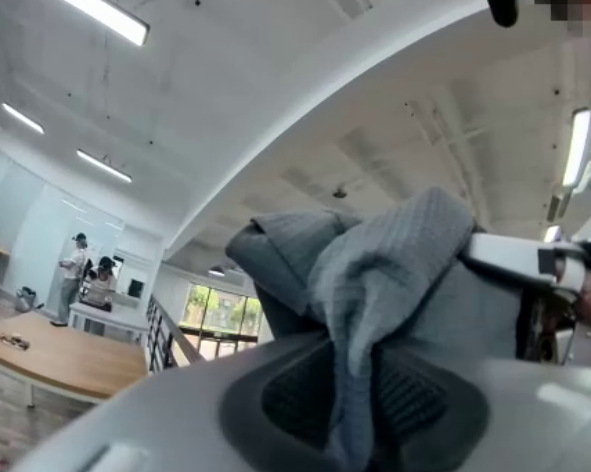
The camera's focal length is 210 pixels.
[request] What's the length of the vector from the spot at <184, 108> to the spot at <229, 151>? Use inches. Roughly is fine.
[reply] It comes to 41in.
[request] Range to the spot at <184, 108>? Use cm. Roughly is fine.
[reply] Approximately 287cm.
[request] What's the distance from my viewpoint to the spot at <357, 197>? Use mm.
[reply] That's 4172mm.
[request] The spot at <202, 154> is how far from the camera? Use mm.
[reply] That's 3850mm.
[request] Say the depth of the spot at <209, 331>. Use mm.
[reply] I'd estimate 7065mm.
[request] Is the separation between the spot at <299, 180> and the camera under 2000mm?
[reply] no
